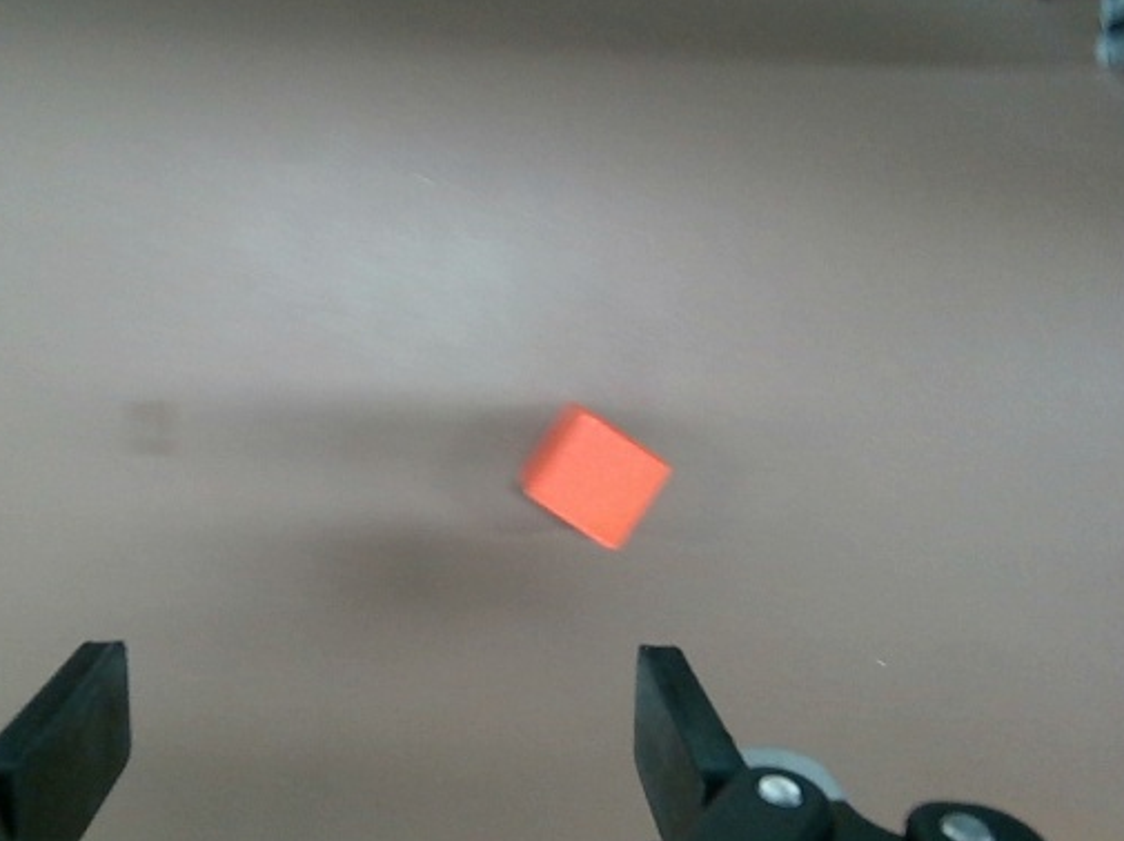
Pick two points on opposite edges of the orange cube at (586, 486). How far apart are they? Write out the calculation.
Physical span ≈ 4.9 cm
Opposite edges: (565, 519), (622, 433)
Span in pixels = √((622 - 565)² + (519 - 433)²) = 103 px
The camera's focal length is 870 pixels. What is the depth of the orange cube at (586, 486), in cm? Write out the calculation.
Depth = focal length × physical span / span in pixels = 870 × 4.9 / 103 = 41.4 cm
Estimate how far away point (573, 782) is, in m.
0.464
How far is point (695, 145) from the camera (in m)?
0.459
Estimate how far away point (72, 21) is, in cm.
45.1
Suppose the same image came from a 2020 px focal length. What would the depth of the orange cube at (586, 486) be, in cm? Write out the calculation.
Depth = focal length × physical span / span in pixels = 2020 × 4.9 / 103 = 96.1 cm
